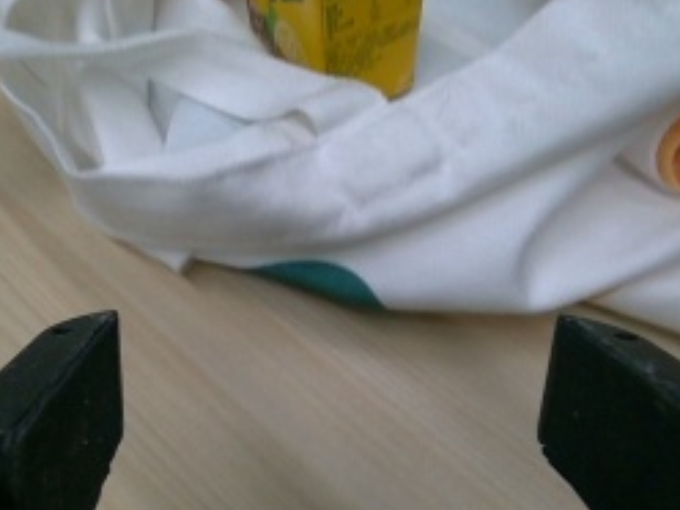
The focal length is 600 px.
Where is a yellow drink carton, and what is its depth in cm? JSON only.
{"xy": [333, 20], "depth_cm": 18.6}
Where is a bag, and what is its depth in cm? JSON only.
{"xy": [464, 198], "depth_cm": 16.3}
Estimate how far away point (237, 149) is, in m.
0.17
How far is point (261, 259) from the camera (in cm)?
17.6
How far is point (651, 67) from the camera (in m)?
0.15
